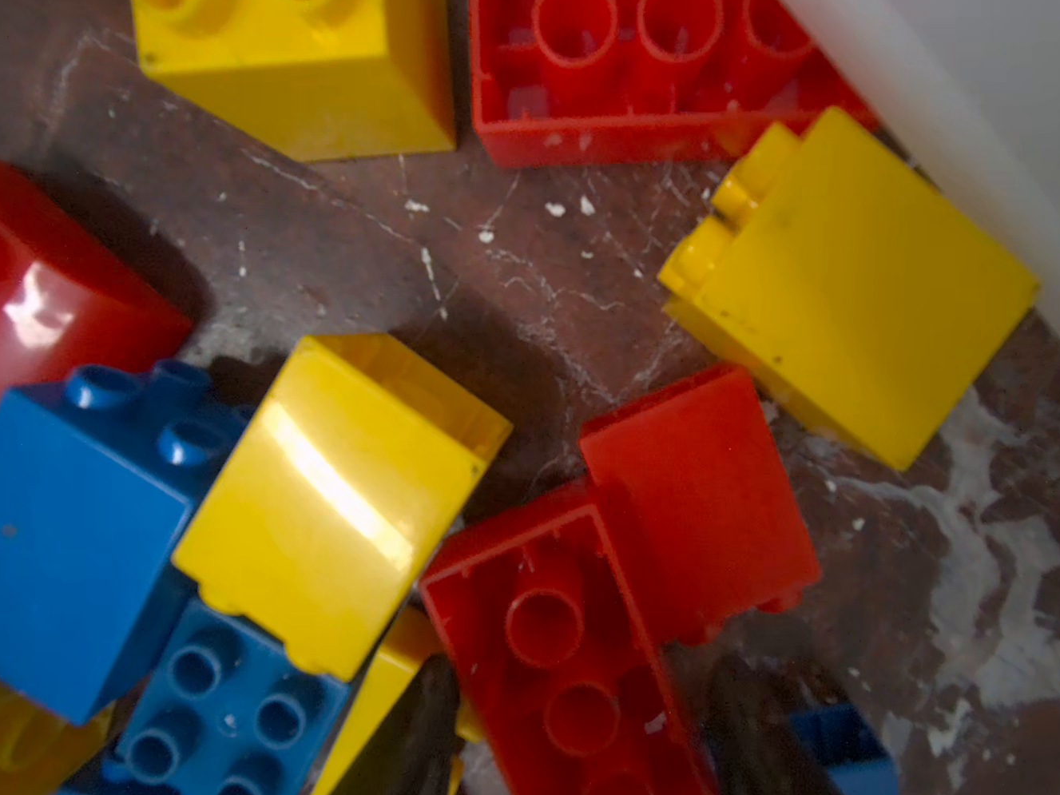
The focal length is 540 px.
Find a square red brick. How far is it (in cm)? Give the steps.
Location: (703, 486)
Endpoints: (656, 391), (741, 613)
Apparent size = √((741 - 656)² + (613 - 391)²) = 238 px
Real size ≈ 3.9 cm
Depth = focal length · real size / apparent size = 540 · 3.9 / 238 = 8.8 cm
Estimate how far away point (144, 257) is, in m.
0.108
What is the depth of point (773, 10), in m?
0.083
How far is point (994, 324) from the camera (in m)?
0.076
